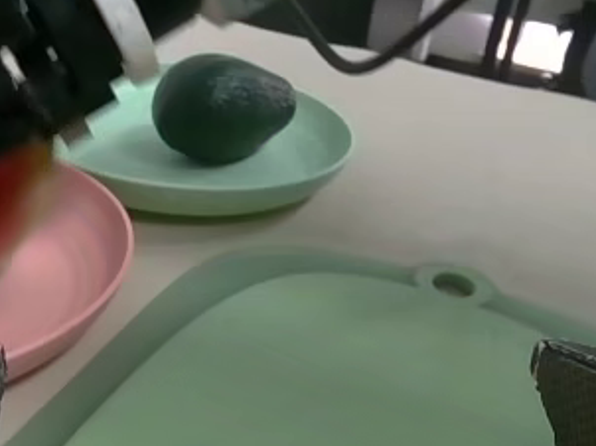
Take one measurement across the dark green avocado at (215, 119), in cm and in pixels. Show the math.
True size ~ 6.0 cm
Edge pixels: (193, 163), (245, 61)
Apparent size = sqrt((245 - 193)**2 + (163 - 61)**2) = 114 px
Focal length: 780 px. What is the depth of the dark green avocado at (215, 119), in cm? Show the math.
Distance from the camera = focal length * true size / apparent size = 780 * 6.0 / 114 = 41.1 cm
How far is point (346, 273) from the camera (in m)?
0.342
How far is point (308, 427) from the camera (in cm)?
25.3
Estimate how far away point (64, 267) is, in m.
0.319
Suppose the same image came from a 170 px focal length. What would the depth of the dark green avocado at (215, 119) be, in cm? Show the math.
Distance from the camera = focal length * true size / apparent size = 170 * 6.0 / 114 = 8.9 cm
